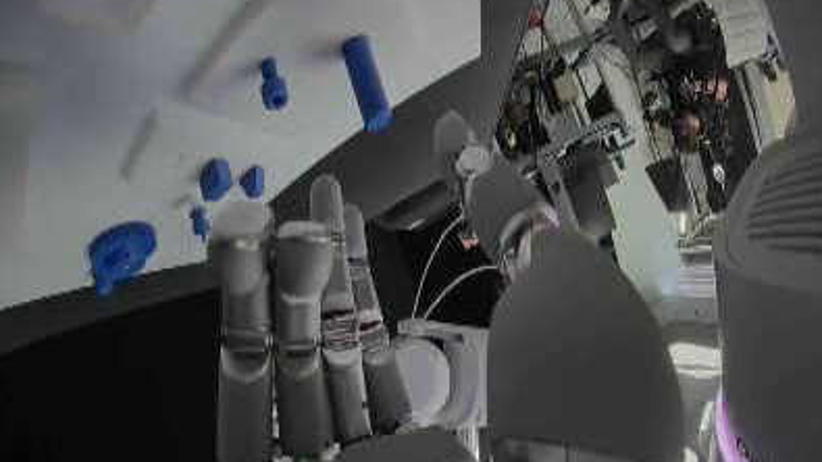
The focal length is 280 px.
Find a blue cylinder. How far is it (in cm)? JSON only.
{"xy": [361, 65], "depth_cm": 13.2}
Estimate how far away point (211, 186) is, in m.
0.15
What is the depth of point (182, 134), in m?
0.12
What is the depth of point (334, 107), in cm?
18.9
